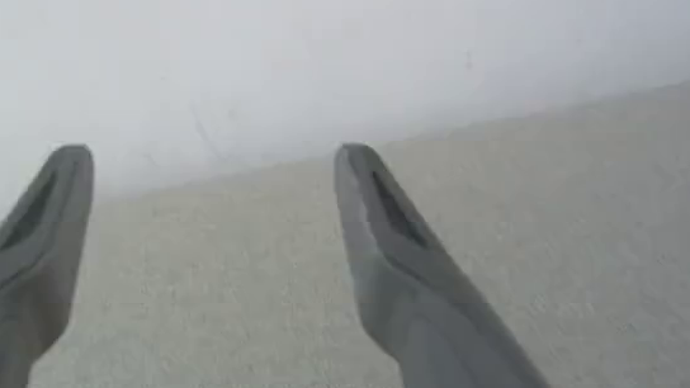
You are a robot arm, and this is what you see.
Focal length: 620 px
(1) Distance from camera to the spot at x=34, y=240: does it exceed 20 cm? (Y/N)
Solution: N
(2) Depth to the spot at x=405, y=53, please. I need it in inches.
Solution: From where the picture was taken, the spot at x=405, y=53 is about 23.2 in away.
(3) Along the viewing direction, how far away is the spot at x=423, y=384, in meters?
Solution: The spot at x=423, y=384 lies at roughly 0.078 m from the camera.
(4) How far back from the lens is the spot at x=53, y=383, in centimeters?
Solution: The distance from the camera to the spot at x=53, y=383 is 32.4 cm.
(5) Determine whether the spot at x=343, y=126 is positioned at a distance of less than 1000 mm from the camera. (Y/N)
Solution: Y
